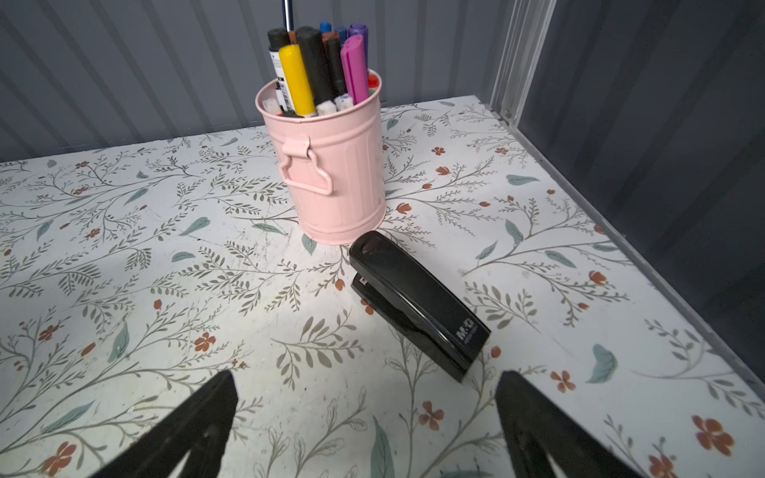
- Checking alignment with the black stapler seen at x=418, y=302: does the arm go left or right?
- Right
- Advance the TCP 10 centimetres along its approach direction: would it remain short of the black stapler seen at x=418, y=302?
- No
